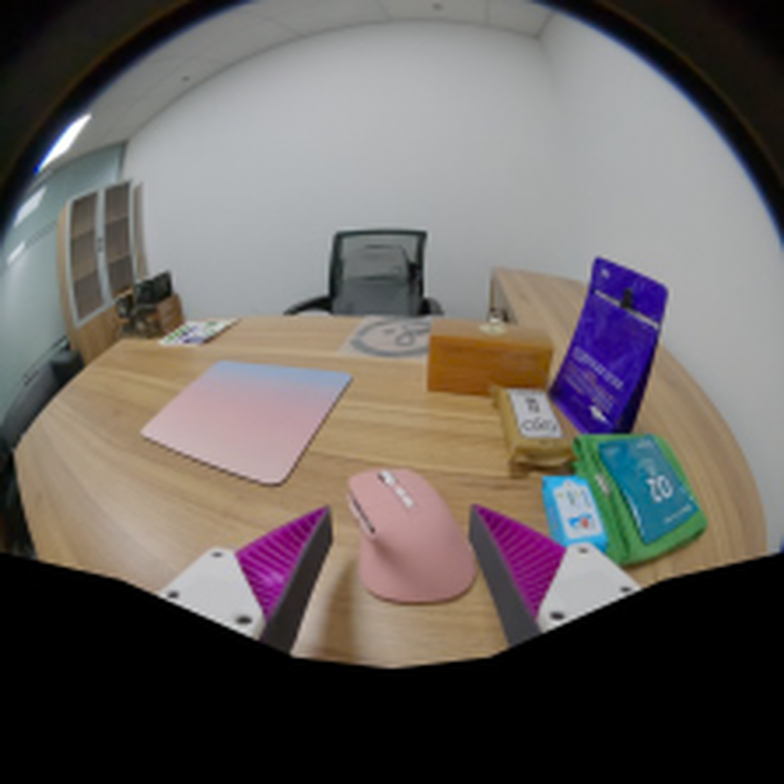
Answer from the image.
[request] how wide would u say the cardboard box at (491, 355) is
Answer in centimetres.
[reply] Approximately 8.6cm.
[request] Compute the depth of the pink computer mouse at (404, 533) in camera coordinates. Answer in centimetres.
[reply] Approximately 17.9cm.
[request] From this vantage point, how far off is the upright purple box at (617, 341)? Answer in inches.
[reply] Approximately 10.1in.
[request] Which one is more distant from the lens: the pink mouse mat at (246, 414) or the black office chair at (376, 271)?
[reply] The black office chair.
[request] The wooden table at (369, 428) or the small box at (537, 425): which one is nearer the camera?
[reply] The small box.
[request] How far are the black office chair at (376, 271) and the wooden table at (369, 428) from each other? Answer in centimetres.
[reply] Approximately 95.7cm.
